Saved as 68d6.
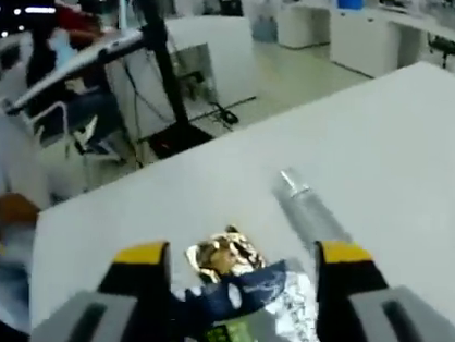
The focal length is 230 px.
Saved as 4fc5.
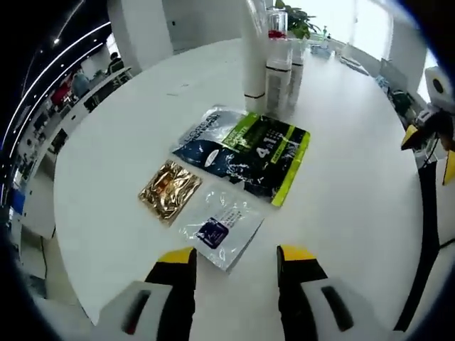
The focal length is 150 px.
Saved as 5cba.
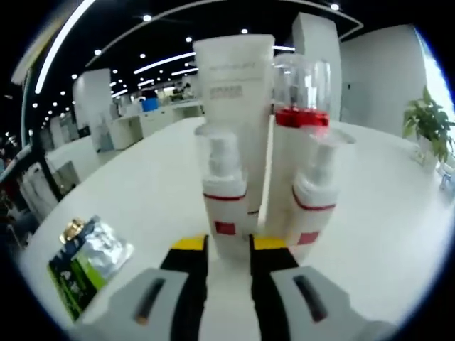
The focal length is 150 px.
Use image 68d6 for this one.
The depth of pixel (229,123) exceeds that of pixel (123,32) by 1531mm.
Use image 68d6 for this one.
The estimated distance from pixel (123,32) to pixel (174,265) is 343mm.
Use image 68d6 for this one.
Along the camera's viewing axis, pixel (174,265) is 217mm out.
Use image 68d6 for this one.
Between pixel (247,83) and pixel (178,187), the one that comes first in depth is pixel (178,187).
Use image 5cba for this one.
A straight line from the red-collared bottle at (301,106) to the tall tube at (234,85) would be 46mm long.
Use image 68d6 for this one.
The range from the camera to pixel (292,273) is 191mm.
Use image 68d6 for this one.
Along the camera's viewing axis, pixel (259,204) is 257mm out.
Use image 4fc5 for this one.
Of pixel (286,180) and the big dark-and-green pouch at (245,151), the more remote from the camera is the big dark-and-green pouch at (245,151).
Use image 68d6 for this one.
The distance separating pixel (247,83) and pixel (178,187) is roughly 1827mm.
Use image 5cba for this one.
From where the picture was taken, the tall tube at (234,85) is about 88mm away.
